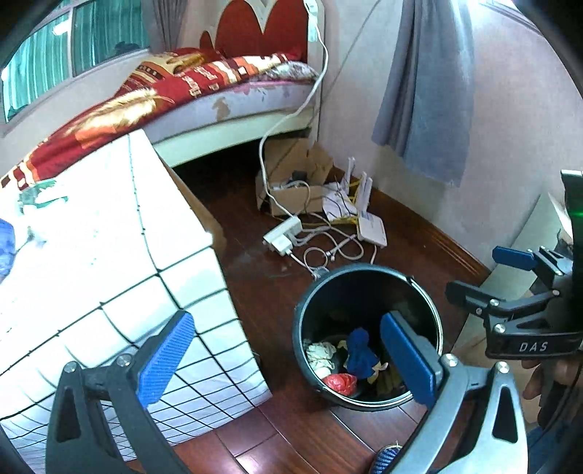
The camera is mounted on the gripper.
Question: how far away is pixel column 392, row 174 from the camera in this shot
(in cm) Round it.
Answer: About 76 cm from the camera.

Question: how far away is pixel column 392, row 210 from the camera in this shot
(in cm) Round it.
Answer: About 82 cm from the camera.

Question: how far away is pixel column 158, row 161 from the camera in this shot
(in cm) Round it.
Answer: About 22 cm from the camera.

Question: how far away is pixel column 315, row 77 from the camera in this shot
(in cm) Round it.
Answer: About 69 cm from the camera.

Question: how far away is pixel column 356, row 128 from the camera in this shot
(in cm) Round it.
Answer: About 78 cm from the camera.

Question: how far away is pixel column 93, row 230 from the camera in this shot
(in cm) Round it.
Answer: About 14 cm from the camera.

